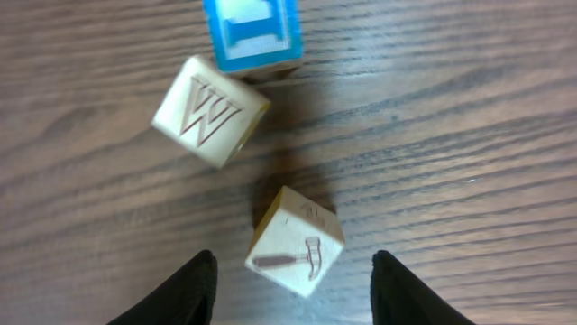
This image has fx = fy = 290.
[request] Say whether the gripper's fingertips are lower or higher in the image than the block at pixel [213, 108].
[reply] lower
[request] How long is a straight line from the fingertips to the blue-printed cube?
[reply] approximately 8.0cm
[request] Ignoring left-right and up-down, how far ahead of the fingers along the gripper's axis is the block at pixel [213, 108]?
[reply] approximately 3.0cm
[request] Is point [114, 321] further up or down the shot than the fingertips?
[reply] down
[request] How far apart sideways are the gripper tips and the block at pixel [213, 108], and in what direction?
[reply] left by 2.6cm
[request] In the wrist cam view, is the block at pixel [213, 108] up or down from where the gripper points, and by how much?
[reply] up by 4.4cm
